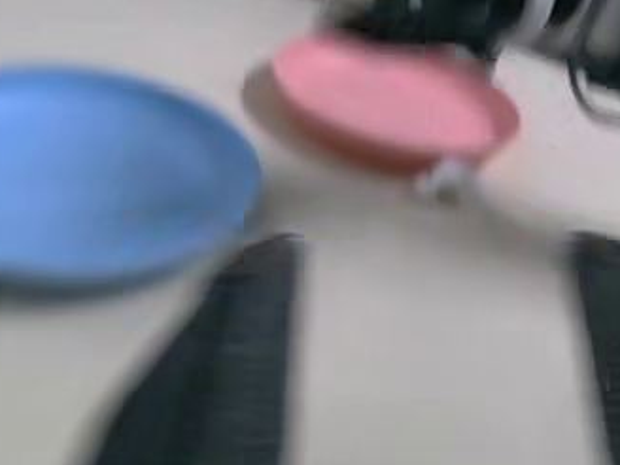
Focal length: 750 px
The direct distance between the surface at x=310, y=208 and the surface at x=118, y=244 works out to 117 mm.
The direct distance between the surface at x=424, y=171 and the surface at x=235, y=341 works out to 419 mm.
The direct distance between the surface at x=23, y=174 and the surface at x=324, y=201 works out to 164 mm.
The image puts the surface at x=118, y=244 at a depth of 357 mm.
